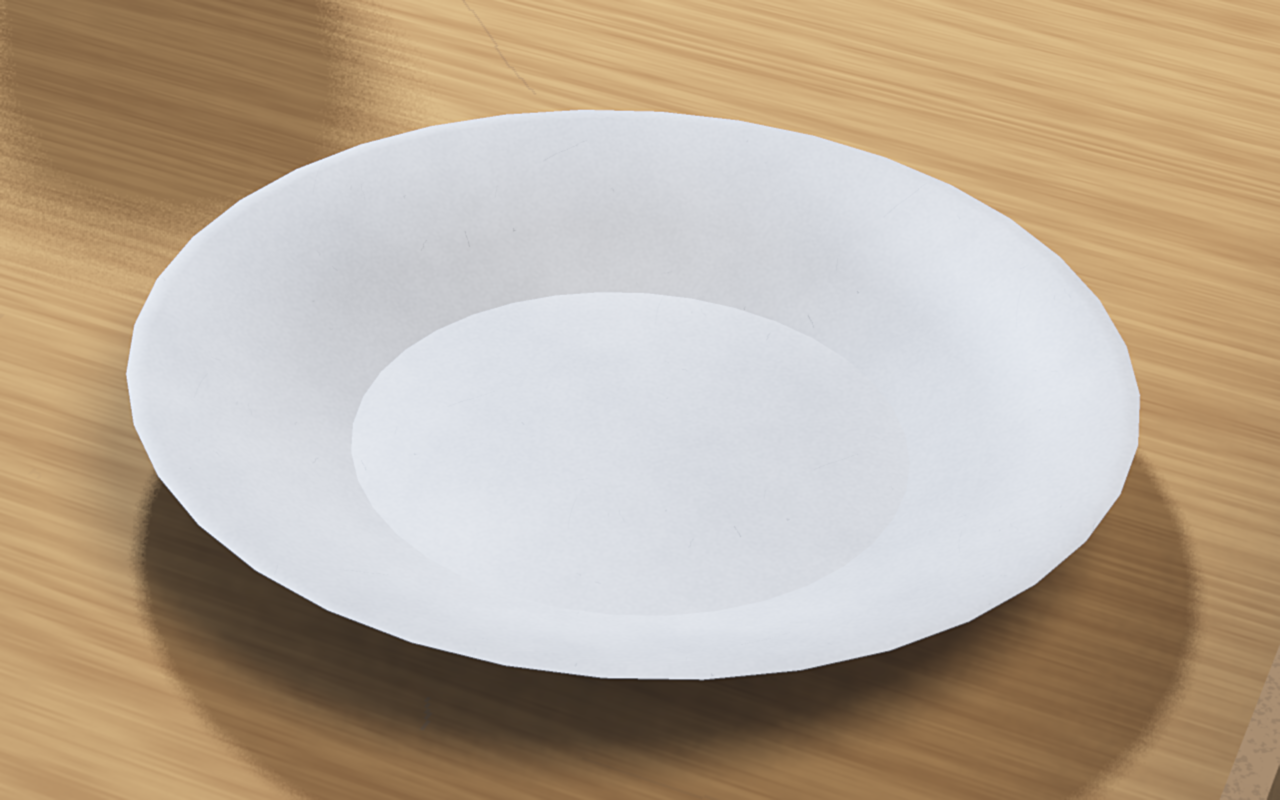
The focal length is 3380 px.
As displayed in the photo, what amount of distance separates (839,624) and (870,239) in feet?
0.368

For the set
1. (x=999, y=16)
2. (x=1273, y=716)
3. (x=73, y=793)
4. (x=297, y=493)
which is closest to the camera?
(x=1273, y=716)

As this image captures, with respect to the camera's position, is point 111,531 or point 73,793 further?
point 111,531

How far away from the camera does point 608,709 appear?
1.675 feet

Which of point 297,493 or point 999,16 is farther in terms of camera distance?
point 999,16

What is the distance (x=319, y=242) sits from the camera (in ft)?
1.928

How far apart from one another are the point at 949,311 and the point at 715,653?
111 mm

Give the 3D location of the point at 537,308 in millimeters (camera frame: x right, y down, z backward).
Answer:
(-18, -16, -594)

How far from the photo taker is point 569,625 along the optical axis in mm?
512

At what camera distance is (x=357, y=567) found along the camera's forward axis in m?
0.516

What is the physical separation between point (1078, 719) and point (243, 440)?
0.458 ft

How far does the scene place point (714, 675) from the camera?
48.6 cm

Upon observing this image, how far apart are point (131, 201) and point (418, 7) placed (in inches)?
3.71

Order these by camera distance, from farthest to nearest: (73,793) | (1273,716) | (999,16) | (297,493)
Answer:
(999,16)
(297,493)
(73,793)
(1273,716)

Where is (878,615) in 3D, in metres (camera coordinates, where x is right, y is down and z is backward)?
(0.036, 0.032, -0.507)

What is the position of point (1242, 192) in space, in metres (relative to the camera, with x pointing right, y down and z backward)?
(0.115, -0.040, -0.647)

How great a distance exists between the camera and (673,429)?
1.855 ft

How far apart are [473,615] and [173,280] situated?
9.4cm

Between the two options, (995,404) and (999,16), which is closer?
(995,404)

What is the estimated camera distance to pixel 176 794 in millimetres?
490

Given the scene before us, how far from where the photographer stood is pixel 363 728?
0.504m

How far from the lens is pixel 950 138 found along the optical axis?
0.659 meters
